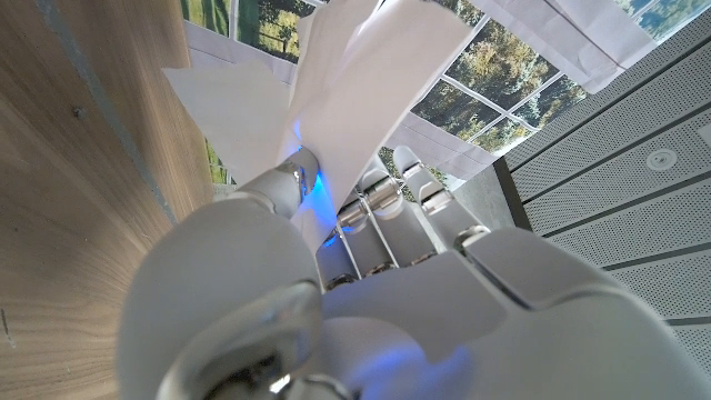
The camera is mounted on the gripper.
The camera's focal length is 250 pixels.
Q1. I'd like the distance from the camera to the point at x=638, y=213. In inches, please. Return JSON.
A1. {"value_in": 38.3}

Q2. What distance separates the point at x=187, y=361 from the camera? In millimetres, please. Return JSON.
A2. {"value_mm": 43}

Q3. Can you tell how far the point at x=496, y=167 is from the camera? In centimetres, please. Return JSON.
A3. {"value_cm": 158.5}

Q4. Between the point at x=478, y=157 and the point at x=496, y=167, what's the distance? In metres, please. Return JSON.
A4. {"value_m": 1.021}

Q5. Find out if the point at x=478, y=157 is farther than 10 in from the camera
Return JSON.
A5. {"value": true}

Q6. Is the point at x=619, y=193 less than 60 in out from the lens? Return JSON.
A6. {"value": true}

